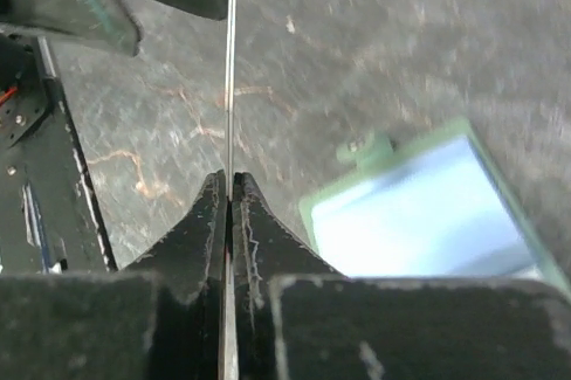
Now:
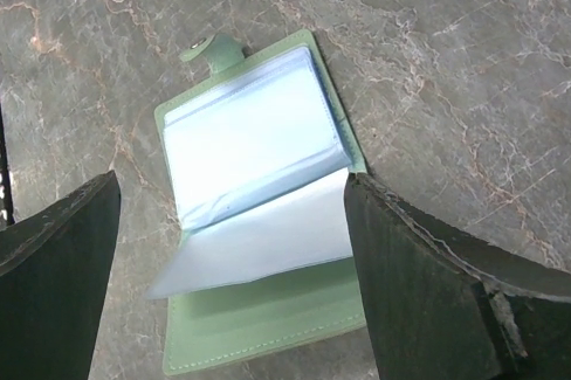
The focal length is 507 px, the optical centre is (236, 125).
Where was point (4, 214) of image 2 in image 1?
hidden
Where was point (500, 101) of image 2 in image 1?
out of view
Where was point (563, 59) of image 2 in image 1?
out of view
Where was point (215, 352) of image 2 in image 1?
out of view
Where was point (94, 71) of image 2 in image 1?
hidden
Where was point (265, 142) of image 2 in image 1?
[435, 259]
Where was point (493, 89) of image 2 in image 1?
out of view
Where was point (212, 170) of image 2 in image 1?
hidden
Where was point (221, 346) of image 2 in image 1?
out of view
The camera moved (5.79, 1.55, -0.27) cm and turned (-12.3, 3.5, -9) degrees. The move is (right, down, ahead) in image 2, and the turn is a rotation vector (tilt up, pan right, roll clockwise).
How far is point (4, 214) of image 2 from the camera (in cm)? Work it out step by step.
Same point in image 1: hidden, so can't triangulate
Depth by eye ≈ 34.7 cm
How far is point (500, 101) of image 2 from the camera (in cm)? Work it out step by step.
Same point in image 1: out of view, so can't triangulate
Depth by eye ≈ 21.9 cm
